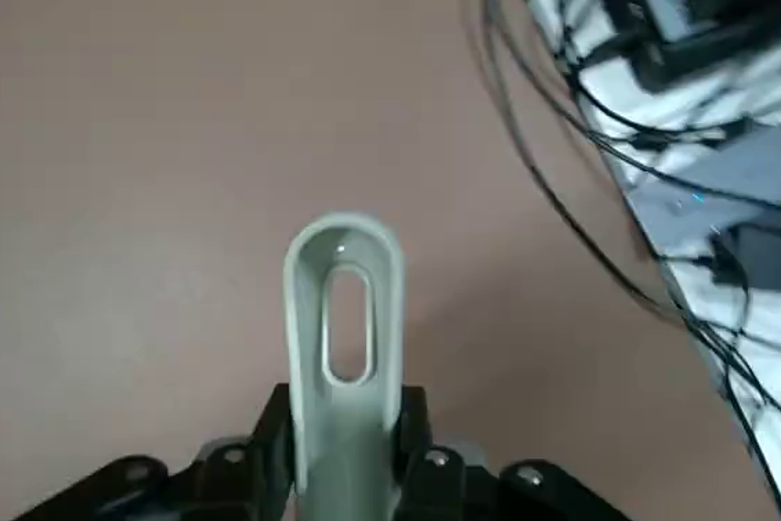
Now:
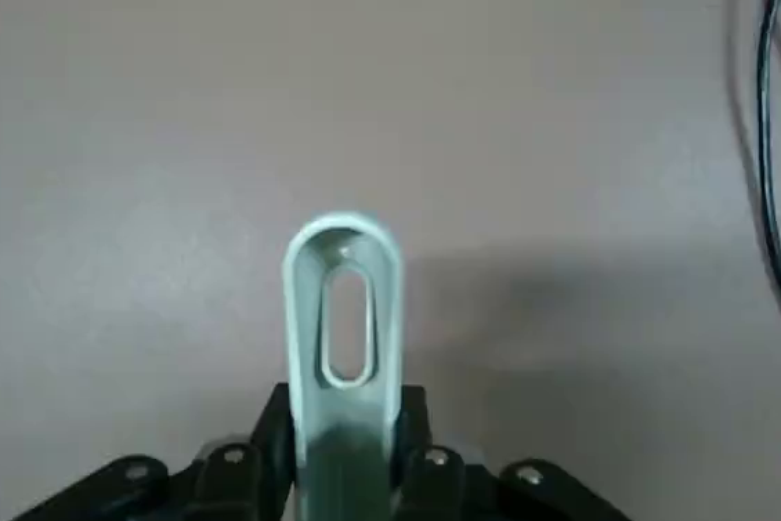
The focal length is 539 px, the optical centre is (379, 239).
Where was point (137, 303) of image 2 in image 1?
[161, 280]
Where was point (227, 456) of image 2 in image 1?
on the gripper
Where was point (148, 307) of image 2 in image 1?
[168, 281]
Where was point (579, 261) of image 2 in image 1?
[417, 186]
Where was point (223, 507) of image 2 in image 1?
on the gripper
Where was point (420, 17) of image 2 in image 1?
[287, 65]
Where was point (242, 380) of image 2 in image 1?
[238, 308]
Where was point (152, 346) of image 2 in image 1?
[178, 303]
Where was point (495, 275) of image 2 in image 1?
[371, 207]
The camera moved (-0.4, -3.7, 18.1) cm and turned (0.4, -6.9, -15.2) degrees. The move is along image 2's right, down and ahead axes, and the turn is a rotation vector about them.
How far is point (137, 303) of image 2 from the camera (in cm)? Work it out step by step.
In image 1: (161, 280)
Lens distortion: small
Corrected for the turn = (161, 280) rotated by (-0.4, 6.9, 15.2) degrees = (229, 234)
Parallax in x = 229 - 137 = 92 px
Pixels from centre = 229 - 379 = -150 px
Depth = (focal length · move right - pixels from centre · move ahead) / parallax = (539 · (-0.4) - (-150) · 18.1) / 92 = (-215.6 - (-2715)) / 92 = 2499.4 / 92 = 27.2 cm
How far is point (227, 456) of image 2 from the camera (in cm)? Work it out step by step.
In image 1: it moves with the camera, so can't triangulate
Estimated depth ≈ 10.8 cm
